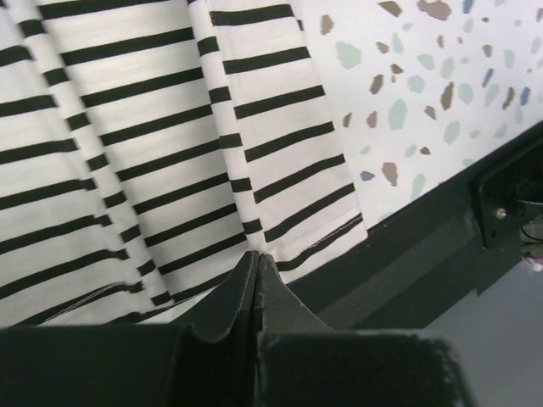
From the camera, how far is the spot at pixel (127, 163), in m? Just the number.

0.165

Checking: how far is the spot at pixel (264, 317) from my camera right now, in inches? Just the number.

3.1

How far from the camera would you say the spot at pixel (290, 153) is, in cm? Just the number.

19.7

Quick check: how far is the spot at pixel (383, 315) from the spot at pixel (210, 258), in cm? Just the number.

15.1

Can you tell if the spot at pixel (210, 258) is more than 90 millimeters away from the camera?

Yep

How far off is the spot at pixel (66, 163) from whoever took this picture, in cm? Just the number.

15.3

